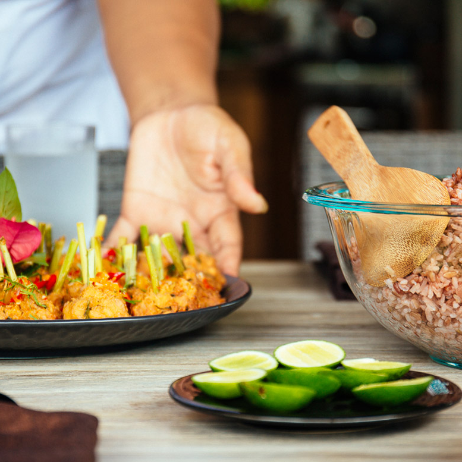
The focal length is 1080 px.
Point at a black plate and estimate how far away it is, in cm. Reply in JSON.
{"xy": [16, 330], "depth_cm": 67.1}
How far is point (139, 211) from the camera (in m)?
1.089
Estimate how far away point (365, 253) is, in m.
0.681
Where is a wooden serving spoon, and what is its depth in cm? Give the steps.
Pixel: (382, 185)
Edge pixels: (327, 109), (418, 263)
Size in pixels = sqrt((418 - 327)^2 + (263 - 109)^2) = 179 px
Physical size ≈ 11.3 cm
Depth = focal length * physical size / size in pixels = 1080 * 11.3 / 179 = 68.2 cm
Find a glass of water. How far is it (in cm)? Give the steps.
Pixel: (55, 174)
Edge pixels: (34, 123), (77, 234)
Size in pixels = sqrt((77 - 34)^2 + (234 - 123)^2) = 119 px
Physical size ≈ 11.2 cm
Depth = focal length * physical size / size in pixels = 1080 * 11.2 / 119 = 101.6 cm
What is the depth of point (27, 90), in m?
1.285
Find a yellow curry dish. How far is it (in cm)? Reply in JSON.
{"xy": [36, 268], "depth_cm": 78.9}
